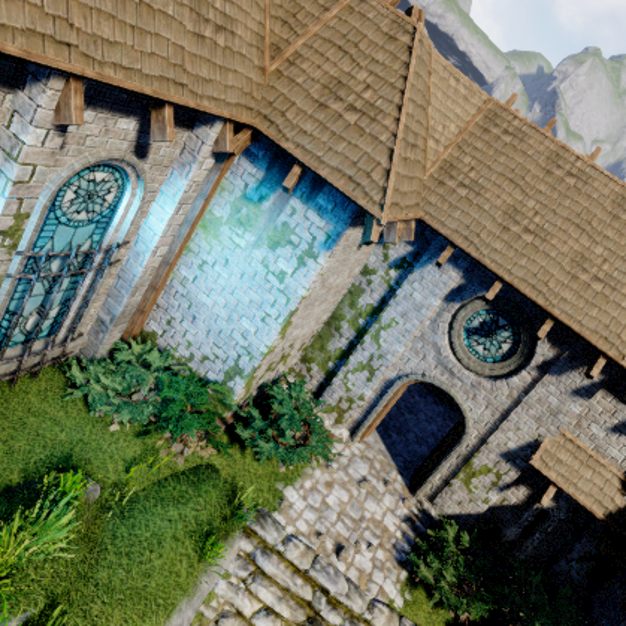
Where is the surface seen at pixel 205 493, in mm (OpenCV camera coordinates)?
(-1918, 3295, 9578)

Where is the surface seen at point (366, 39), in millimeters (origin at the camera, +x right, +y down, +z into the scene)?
(1072, -5396, 8854)

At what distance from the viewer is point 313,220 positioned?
899cm

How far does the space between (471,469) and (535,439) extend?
68.6 inches

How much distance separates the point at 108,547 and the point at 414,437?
910 centimetres

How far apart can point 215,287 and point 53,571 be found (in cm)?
518

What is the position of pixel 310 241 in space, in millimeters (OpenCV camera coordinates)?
(-14, -1404, 9103)

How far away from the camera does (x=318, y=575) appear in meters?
9.82

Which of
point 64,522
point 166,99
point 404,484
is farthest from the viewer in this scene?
point 404,484

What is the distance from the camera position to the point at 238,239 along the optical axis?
384 inches

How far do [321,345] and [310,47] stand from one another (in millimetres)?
7218

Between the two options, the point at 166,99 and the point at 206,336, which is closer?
the point at 166,99

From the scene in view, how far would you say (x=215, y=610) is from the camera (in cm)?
925

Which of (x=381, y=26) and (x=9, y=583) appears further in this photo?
(x=381, y=26)

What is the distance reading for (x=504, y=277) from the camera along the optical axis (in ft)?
32.8

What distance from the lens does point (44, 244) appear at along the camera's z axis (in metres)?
7.77

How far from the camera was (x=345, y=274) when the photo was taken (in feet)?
36.2

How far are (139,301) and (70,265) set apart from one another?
85.4 inches

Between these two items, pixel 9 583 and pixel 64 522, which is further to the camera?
pixel 64 522

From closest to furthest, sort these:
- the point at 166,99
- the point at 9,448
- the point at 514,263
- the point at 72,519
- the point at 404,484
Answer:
the point at 166,99 < the point at 72,519 < the point at 9,448 < the point at 514,263 < the point at 404,484

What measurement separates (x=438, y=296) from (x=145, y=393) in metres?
6.60

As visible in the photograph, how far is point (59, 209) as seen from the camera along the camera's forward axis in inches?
295

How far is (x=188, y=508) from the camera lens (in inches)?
361
